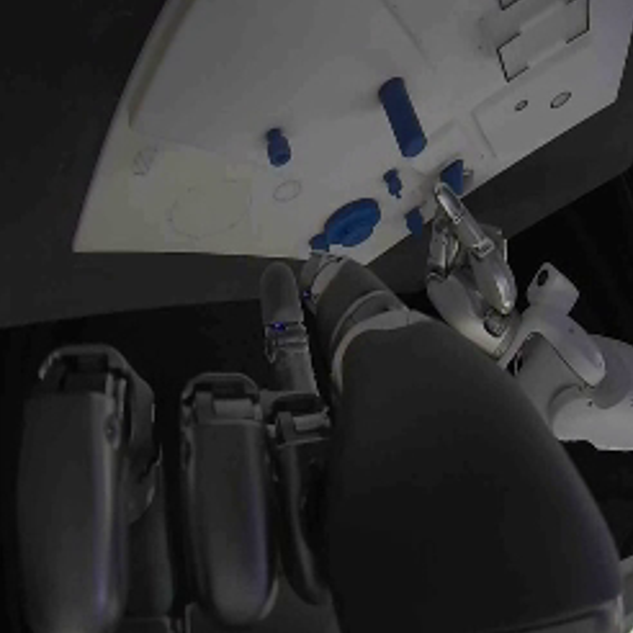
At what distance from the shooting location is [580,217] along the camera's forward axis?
1.012 m

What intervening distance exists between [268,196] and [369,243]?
0.211m

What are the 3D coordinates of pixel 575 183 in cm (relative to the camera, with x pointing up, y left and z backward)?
(21.1, -47.1, -51.2)

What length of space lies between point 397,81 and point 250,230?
168 mm

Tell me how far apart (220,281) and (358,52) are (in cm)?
26.7

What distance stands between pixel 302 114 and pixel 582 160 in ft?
1.641

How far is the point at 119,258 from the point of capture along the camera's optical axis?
0.262m

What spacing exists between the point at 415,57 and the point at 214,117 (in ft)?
0.368

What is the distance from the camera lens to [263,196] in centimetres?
26.7

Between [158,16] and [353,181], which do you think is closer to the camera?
[158,16]

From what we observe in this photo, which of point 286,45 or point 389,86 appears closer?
point 286,45

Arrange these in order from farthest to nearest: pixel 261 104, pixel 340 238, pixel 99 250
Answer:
pixel 340 238
pixel 99 250
pixel 261 104

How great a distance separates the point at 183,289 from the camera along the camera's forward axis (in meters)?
0.360

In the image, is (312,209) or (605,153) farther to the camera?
(605,153)

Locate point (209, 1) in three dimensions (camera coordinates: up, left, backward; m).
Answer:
(0.097, 0.043, -0.111)

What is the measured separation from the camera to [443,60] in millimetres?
193

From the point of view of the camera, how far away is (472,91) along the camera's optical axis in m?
0.229

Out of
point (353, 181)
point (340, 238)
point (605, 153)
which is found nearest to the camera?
point (353, 181)

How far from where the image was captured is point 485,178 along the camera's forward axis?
377 mm

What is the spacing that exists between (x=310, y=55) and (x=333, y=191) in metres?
0.150

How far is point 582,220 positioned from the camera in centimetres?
100.8

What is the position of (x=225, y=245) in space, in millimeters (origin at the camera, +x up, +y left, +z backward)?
(52, 83, -310)

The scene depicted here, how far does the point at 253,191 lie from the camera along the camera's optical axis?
10.07 inches
